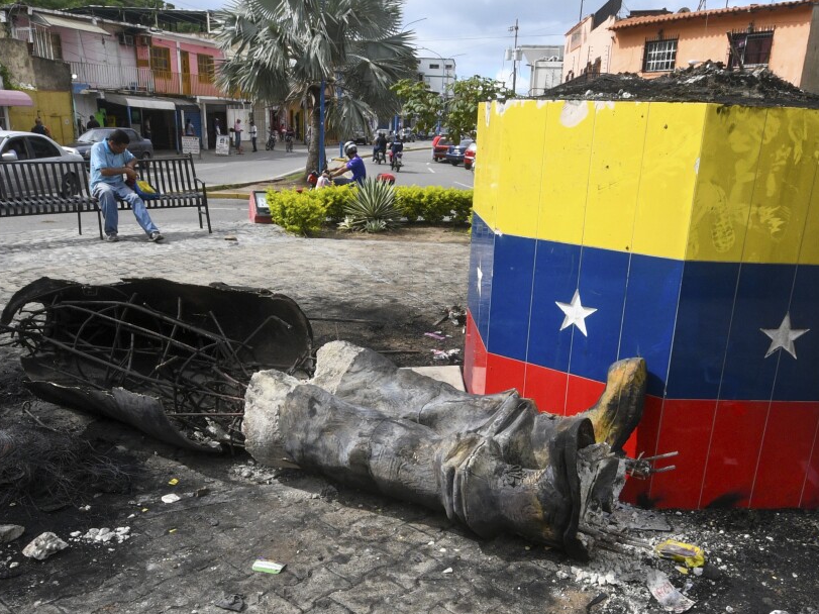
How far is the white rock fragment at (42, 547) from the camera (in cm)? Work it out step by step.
Edge pixels: (24, 556), (60, 537)
True size ≈ 17.9 cm
Size in pixels = sqrt((60 - 24)^2 + (556 - 537)^2) = 41 px
Focal length ≈ 730 px
Distance from the camera = focal length * true size / size in pixels = 730 * 17.9 / 41 = 318.7 cm
